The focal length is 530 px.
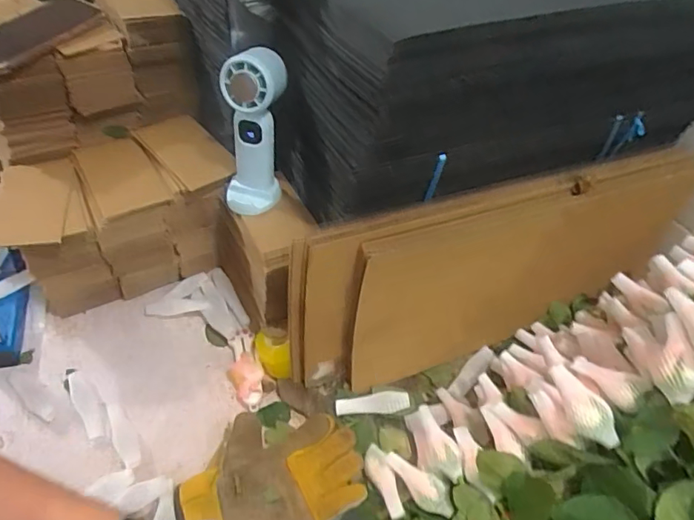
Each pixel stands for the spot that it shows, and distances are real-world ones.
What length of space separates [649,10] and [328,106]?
1.129 ft

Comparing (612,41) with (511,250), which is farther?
(511,250)

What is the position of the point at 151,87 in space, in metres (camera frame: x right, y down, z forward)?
(-0.267, -0.235, 0.703)

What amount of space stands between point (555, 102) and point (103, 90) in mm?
539

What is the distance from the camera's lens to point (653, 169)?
2.441ft

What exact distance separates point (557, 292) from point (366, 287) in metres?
0.288

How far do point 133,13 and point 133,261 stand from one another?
0.313m

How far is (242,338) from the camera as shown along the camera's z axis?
695 mm

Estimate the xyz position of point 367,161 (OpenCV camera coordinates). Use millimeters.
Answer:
(19, -95, 506)

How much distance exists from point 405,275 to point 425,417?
0.528ft

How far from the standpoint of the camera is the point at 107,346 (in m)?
0.665

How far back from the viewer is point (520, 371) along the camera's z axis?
58.4 cm

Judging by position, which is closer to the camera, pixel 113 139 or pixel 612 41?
pixel 612 41

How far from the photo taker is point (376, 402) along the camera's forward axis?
0.638m

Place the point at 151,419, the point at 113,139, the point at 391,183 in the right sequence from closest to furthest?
the point at 391,183, the point at 151,419, the point at 113,139

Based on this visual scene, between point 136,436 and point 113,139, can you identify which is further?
point 113,139

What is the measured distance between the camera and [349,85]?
0.477 meters

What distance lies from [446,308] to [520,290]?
0.110 m

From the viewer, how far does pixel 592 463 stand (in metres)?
0.479

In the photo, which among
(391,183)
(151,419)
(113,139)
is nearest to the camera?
(391,183)

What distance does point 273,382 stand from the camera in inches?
25.68

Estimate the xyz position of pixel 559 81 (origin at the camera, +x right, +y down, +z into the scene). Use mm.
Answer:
(220, -186, 559)

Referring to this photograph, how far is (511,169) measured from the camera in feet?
2.089
